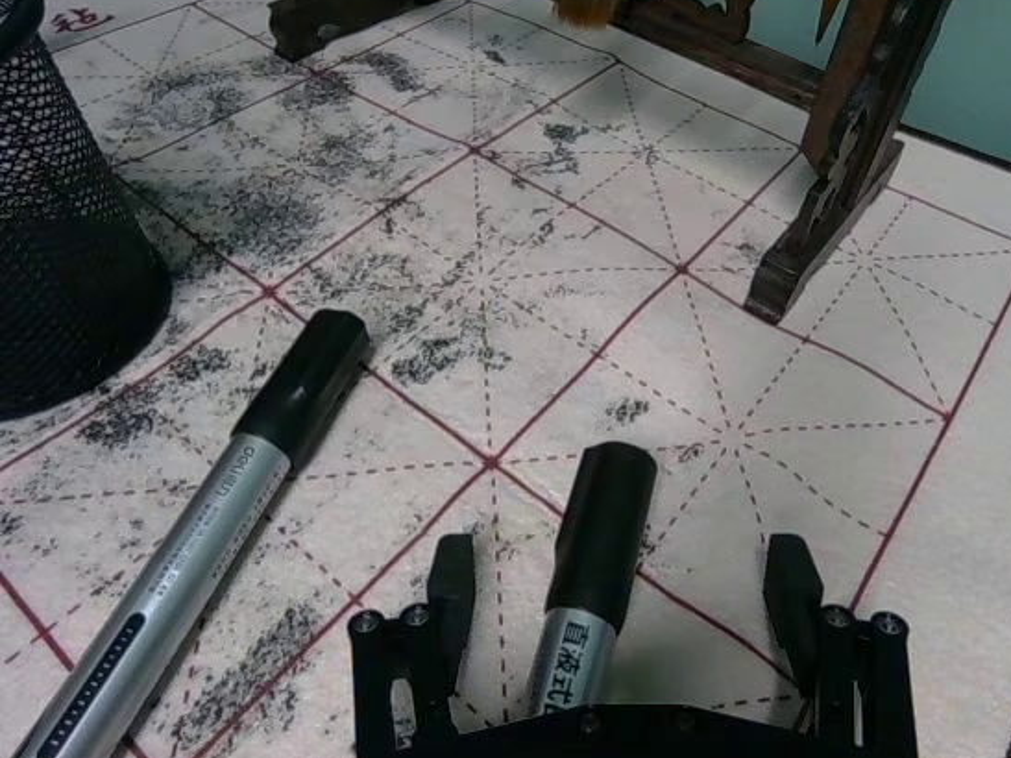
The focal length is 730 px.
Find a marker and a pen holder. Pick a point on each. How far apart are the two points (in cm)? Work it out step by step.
Marker: at (80, 729), depth ≈ 14.3 cm
Pen holder: at (84, 280), depth ≈ 19.9 cm
Offset across the image ≈ 10.1 cm
Depth offset = 19.9 − 14.3 = 5.6 cm
Total distance = √(offset across the image² + depth offset²) = √(10.1² + 5.6²) = 11.5 cm
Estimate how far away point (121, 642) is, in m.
0.154
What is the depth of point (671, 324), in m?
0.241
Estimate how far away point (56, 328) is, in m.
0.197
